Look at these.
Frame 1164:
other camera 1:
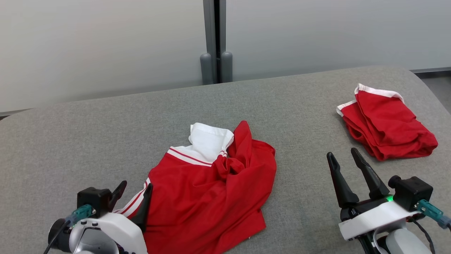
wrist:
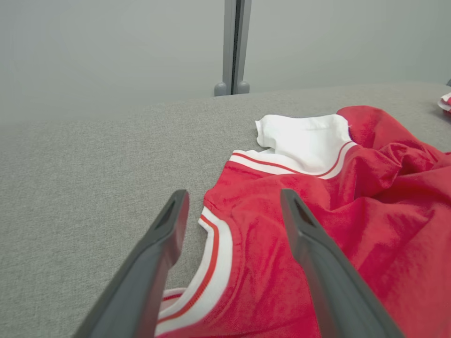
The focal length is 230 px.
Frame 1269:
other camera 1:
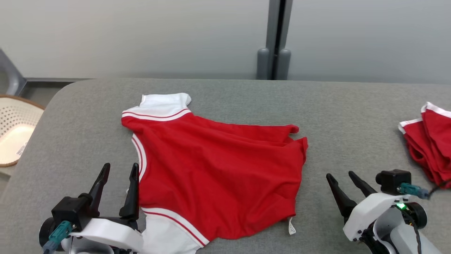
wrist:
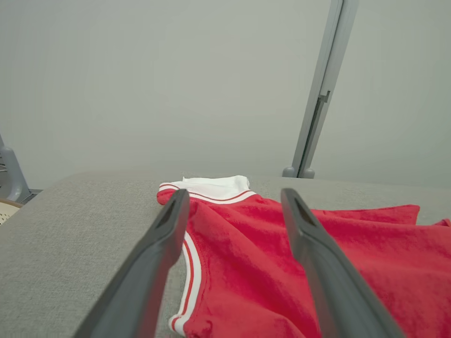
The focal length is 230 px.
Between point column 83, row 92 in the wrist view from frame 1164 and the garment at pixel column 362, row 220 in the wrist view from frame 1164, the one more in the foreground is the garment at pixel column 362, row 220 in the wrist view from frame 1164.
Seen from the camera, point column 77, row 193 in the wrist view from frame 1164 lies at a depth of 233 mm.
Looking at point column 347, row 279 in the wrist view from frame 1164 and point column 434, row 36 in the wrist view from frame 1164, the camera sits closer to point column 347, row 279 in the wrist view from frame 1164.
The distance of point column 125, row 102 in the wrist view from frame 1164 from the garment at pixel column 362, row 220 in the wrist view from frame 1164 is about 662 mm.
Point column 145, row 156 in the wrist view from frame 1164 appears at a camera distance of 274 mm.
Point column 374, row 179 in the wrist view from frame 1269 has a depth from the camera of 804 mm.
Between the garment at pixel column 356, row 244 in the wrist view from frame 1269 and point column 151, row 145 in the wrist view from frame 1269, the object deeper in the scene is point column 151, row 145 in the wrist view from frame 1269.
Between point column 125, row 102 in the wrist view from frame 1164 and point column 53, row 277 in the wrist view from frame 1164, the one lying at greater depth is point column 125, row 102 in the wrist view from frame 1164.
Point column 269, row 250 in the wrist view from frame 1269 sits 266 mm from the camera.
